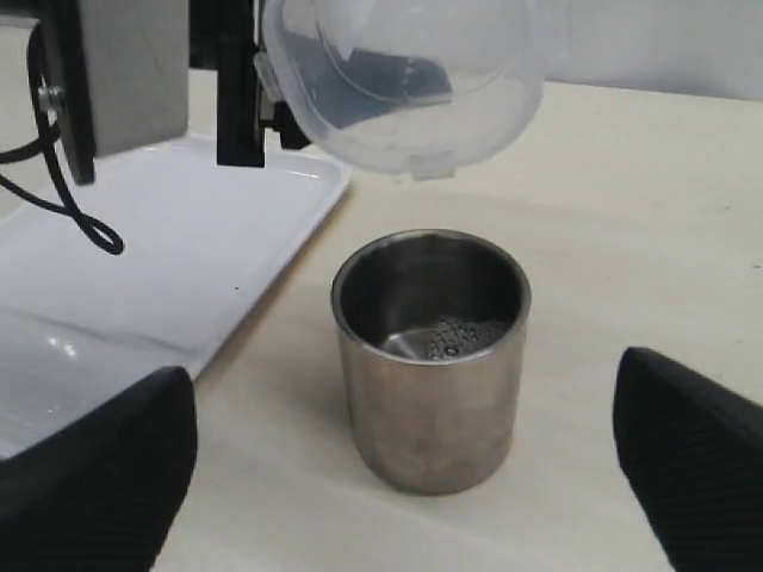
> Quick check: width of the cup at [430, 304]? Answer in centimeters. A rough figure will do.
6 centimeters.
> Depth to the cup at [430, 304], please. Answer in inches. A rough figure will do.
10 inches.
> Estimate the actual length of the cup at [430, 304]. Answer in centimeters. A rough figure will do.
11 centimeters.
